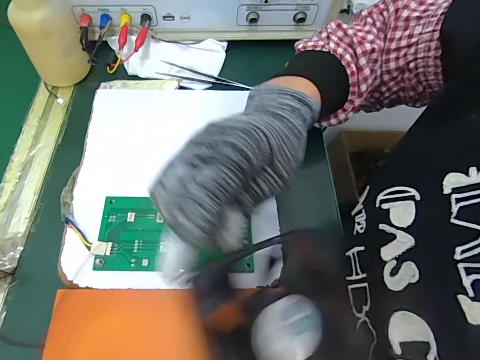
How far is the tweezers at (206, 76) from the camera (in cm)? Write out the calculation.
Edges: (161, 63), (250, 85)
Physical span across the view ≈ 11.2 cm
Apparent span = sqrt((250 - 161)^2 + (85 - 63)^2) = 92 px
Focal length ≈ 300 px
Distance = focal length * physical span / apparent span = 300 * 11.2 / 92 = 36.5 cm
